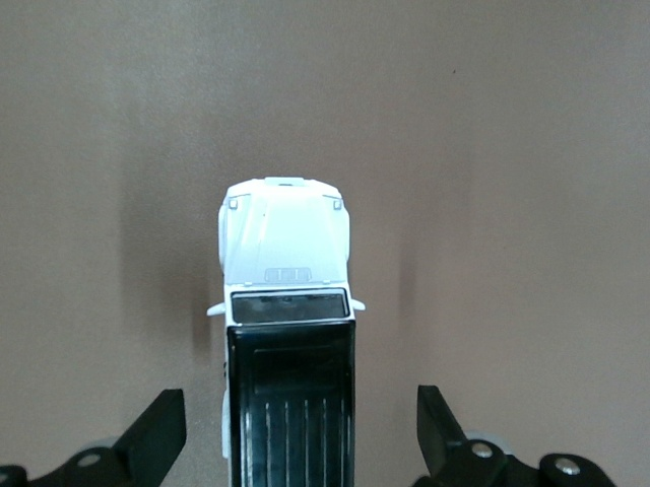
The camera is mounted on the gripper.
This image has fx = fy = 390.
(1) From where this photo was taken, how far away is the surface at <256, 154>? Report lengths in inches. Digits only.
Solution: 6.7
(2) how far the surface at <171, 367> from the surface at <210, 178>
Report lengths in inches. Digits only.
Solution: 3.3
(3) How much farther from the viewer is the surface at <628, 212> than the surface at <163, 271>? Report lengths in inches. Digits only.
Solution: 1.8
(4) How far away from the viewer does the surface at <171, 367> sit? Report lengths in inches. Digits only.
Solution: 6.7
(5) The surface at <16, 42> closer than 3 in to the lens?
Solution: no
(6) quick q: the surface at <400, 135> under 4 in from the cam?
Solution: no
